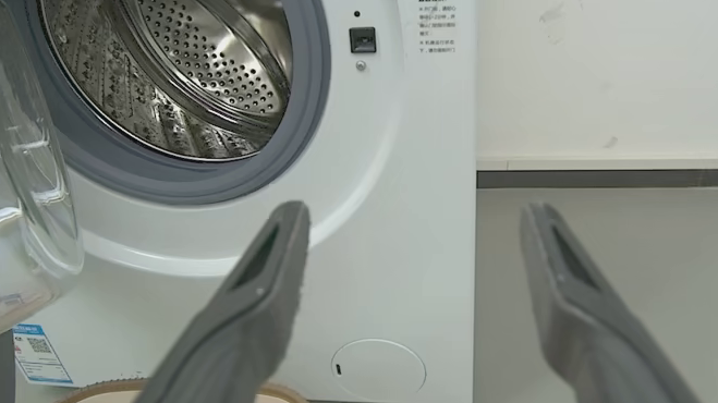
Question: Find the real distance, not the image one, between point <422, 188> and point <473, 13>.
Options: 55 cm | 17 cm | 25 cm | 37 cm
Answer: 17 cm

Question: Estimate, in the real 3D scene, the distance from point <703, 205> to point <116, 329>.
Options: 222 cm | 49 cm | 104 cm
Answer: 104 cm

Question: Give me the direct distance from point <37, 340> to point <181, 402>.
Options: 77 cm | 150 cm | 40 cm
Answer: 77 cm

Question: Could you estimate how far point <422, 188> is from the camera?
Options: 15 cm | 23 cm | 51 cm | 34 cm
Answer: 51 cm

